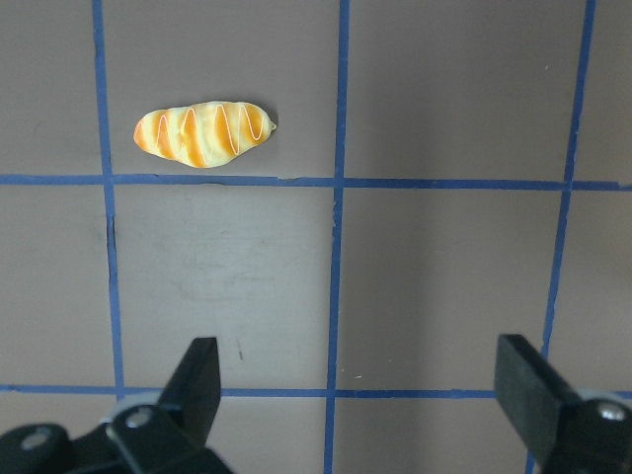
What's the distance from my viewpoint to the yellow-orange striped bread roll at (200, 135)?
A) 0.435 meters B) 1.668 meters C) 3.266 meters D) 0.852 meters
A
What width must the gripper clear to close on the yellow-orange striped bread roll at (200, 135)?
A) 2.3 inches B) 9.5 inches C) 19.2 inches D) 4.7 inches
A
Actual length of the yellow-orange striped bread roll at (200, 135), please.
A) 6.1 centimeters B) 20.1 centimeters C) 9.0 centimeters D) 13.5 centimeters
D
